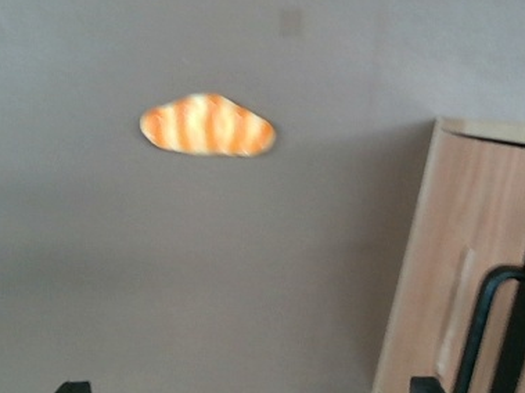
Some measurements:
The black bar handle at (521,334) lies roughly 25.4cm from the fingertips.
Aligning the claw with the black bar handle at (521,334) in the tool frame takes 16.6cm right and 7.2cm down.
